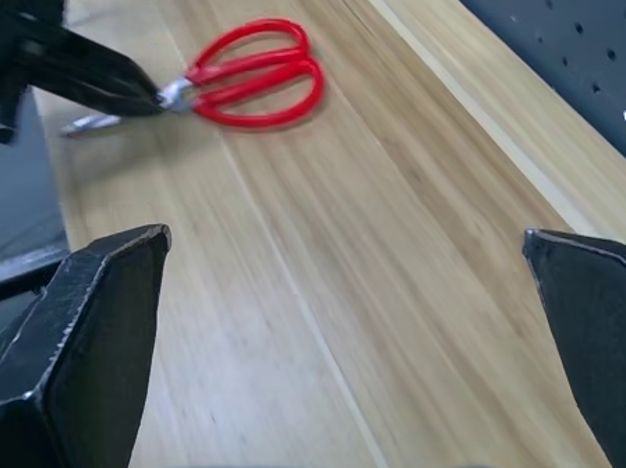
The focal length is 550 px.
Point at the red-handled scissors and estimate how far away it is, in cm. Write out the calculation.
Location: (211, 85)
Endpoints: (178, 111), (311, 56)
Size in pixels = √((311 - 178)² + (111 - 56)²) = 144 px
Physical size ≈ 9.1 cm
Depth = focal length × physical size / size in pixels = 550 × 9.1 / 144 = 34.8 cm
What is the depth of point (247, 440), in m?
0.240
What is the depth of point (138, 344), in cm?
8.2
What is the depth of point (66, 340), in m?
0.062
